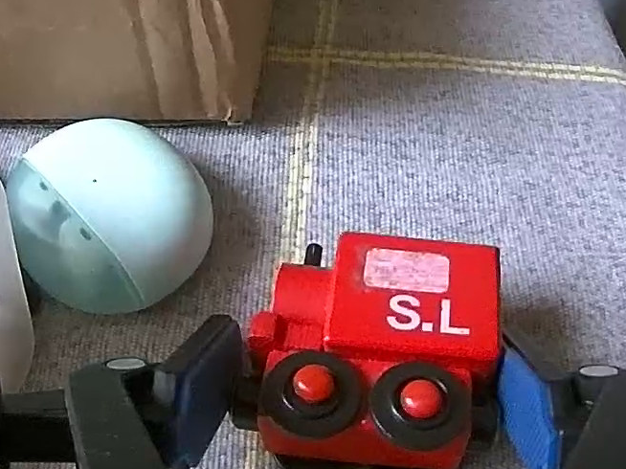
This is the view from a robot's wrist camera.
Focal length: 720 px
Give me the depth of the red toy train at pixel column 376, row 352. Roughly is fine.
0.13 meters
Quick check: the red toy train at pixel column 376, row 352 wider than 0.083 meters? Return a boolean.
false
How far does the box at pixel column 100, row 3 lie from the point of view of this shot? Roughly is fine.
0.17 meters
